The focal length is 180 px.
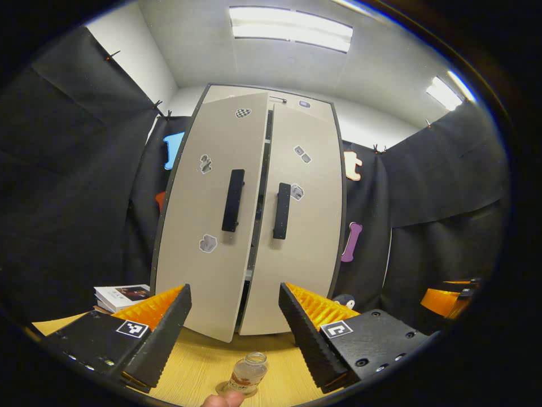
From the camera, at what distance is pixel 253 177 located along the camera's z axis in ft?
1.304

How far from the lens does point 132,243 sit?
36.58 inches

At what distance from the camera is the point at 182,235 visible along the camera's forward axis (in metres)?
0.415

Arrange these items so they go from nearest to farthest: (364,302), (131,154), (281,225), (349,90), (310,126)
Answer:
1. (281,225)
2. (310,126)
3. (131,154)
4. (364,302)
5. (349,90)

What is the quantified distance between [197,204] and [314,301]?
38.5 cm

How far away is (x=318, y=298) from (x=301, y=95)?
0.751m

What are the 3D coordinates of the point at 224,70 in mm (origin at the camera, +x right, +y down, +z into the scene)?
(-415, -1667, 1449)

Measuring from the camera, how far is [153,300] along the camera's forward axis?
0.094 metres

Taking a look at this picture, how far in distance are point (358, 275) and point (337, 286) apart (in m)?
0.167

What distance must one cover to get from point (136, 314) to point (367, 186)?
4.249ft

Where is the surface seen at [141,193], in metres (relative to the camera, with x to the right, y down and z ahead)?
(-0.851, -0.081, 0.997)

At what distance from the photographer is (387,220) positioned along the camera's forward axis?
1.055 metres

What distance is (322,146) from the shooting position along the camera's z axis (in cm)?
49.8

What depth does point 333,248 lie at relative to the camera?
46.4 centimetres

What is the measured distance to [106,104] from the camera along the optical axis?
1.606ft

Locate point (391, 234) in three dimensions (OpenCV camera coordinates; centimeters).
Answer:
(84.9, 22.8, 104.1)

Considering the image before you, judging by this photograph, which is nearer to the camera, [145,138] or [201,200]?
[201,200]

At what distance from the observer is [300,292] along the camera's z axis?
13.1cm

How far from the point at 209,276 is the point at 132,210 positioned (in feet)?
3.225

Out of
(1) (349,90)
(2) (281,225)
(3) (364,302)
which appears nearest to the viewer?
(2) (281,225)

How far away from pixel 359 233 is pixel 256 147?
0.950 m

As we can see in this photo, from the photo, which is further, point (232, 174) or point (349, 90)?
point (349, 90)

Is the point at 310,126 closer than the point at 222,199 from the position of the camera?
No
